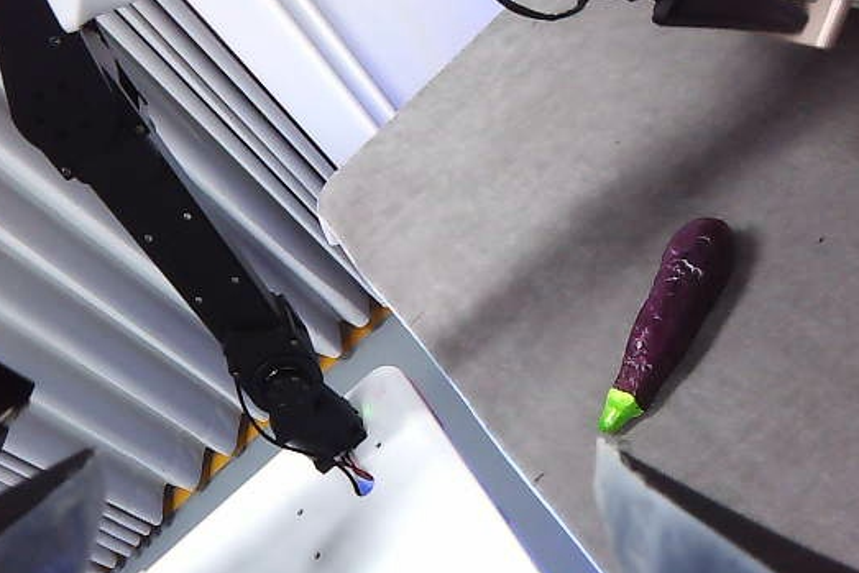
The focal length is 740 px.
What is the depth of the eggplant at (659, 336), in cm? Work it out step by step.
Physical size ≈ 16.4 cm
Opposite edges: (612, 432), (718, 221)
Size in the image = √((718 - 612)² + (432 - 221)²) = 236 px
Distance from the camera = focal length × physical size / size in the image = 740 × 16.4 / 236 = 51.4 cm
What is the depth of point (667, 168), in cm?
60.9
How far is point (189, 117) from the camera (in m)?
1.50
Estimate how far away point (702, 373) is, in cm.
49.3
